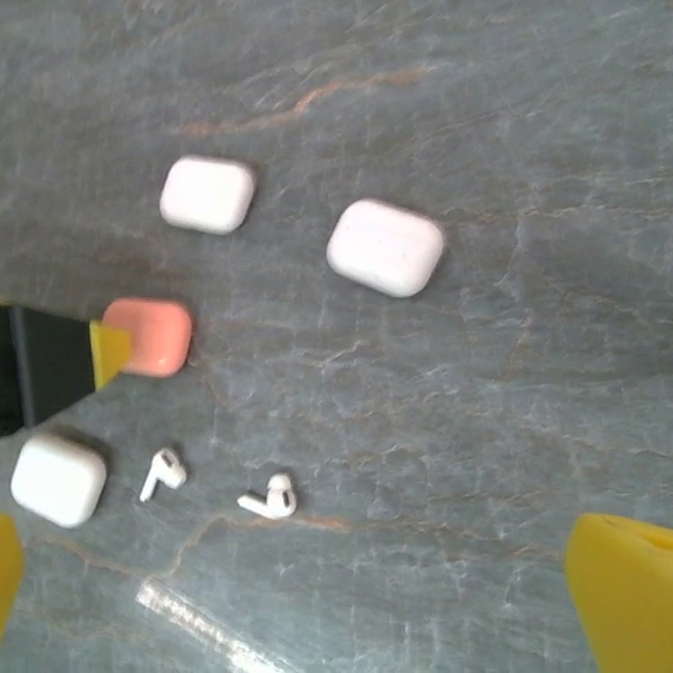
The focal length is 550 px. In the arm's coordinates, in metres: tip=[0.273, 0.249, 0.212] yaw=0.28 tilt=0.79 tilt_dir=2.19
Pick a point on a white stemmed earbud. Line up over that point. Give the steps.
White stemmed earbud: pixel (167, 470)
Going straight down, the gripper lands at: (418, 505)
Offset right in the picture ≈ -0.136 m
Offset up in the picture ≈ 0.018 m
Picture right, in the arm's axes = (cos(yaw), sin(yaw)) = (cos(0.28), sin(0.28)) = (0.961, 0.276)
Picture up, in the arm's axes = (-sin(yaw), cos(yaw)) = (-0.276, 0.961)
Move = offset right × picture right + offset up × picture up = -0.136 × (0.961, 0.276) + 0.018 × (-0.276, 0.961) = (-0.136, -0.020) m
Target = tip + move = (0.273, 0.249) + (-0.136, -0.020) = (0.137, 0.229) m
Distance to move = √((-0.136)² + (-0.020)²) = 0.137 m
Lined up before moving (within 0.02 m)? 0.137 ≥ 0.02, so no
